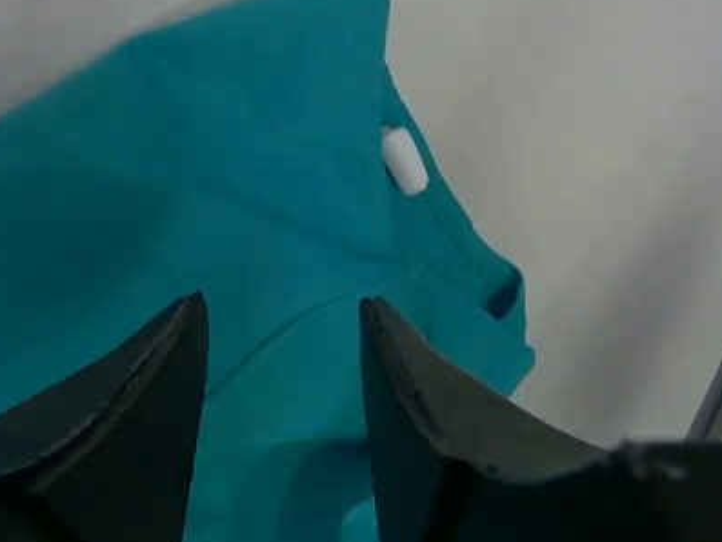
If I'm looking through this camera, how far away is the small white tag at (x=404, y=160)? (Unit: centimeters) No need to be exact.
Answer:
Approximately 27 cm
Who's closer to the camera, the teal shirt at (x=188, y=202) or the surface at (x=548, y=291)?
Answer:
The teal shirt at (x=188, y=202)
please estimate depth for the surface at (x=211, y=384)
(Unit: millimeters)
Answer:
Approximately 228 mm
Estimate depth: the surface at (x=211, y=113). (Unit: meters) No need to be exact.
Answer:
Approximately 0.22 m
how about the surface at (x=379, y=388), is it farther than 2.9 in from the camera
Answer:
Yep
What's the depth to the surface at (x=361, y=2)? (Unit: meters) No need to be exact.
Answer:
Approximately 0.25 m
